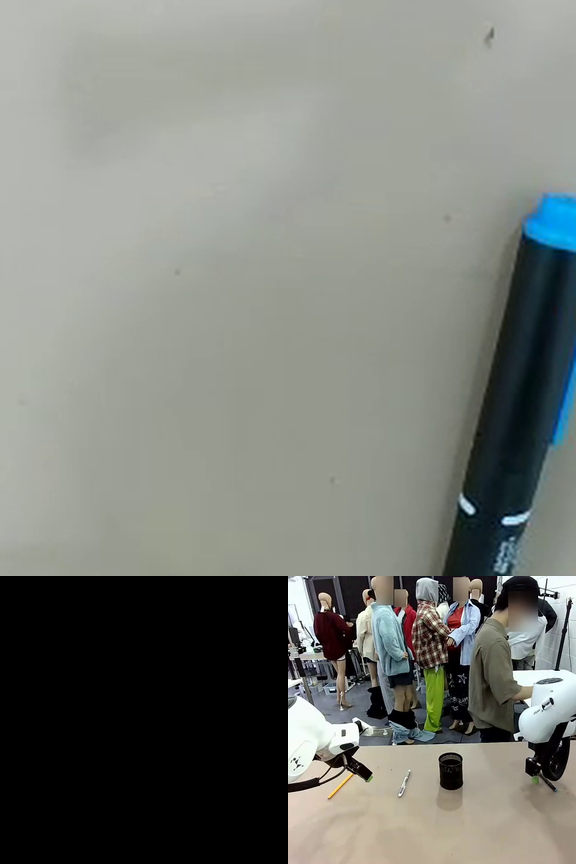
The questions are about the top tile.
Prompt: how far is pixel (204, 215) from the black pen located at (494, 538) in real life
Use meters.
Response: 0.06 meters

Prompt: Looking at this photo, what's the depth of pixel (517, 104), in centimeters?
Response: 12 centimeters

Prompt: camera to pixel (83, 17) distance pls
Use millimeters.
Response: 127 millimeters

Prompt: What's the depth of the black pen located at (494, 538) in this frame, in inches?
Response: 5 inches

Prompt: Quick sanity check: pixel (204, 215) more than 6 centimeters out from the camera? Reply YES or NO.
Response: YES

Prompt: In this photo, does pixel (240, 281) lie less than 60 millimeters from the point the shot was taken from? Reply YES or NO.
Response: NO

